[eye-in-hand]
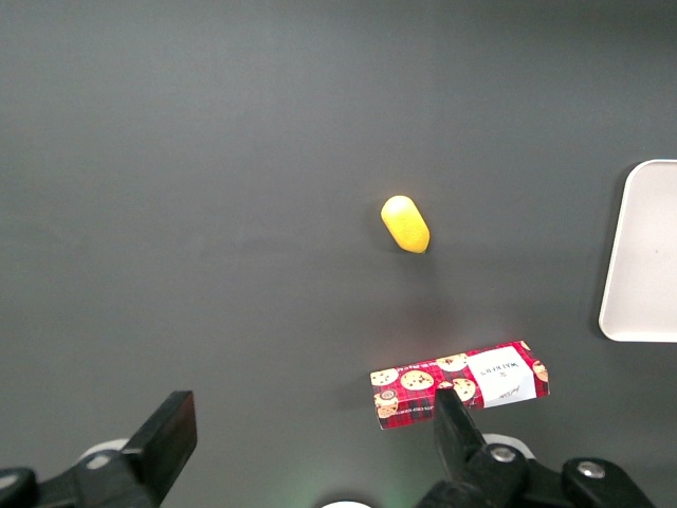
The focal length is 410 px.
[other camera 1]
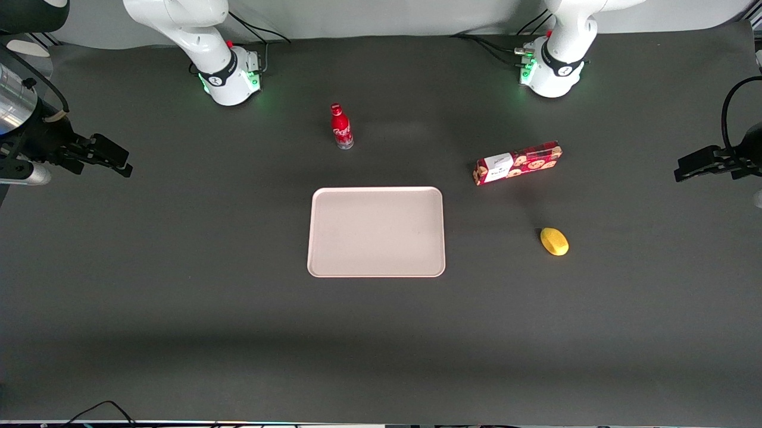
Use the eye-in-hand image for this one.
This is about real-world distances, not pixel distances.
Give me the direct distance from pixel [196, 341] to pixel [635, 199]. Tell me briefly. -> Best guess: 26.2 inches.
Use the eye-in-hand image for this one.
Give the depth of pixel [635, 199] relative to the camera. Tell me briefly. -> Close to 22.2 inches.
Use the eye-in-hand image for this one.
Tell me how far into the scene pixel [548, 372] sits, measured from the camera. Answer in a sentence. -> I'd estimate 24.6 inches.
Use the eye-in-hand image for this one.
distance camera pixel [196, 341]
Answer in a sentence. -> Its depth is about 24.7 inches.
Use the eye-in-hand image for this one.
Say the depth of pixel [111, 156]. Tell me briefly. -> Depth: 22.2 inches.
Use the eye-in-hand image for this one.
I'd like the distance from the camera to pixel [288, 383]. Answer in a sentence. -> It's roughly 25.3 inches from the lens.
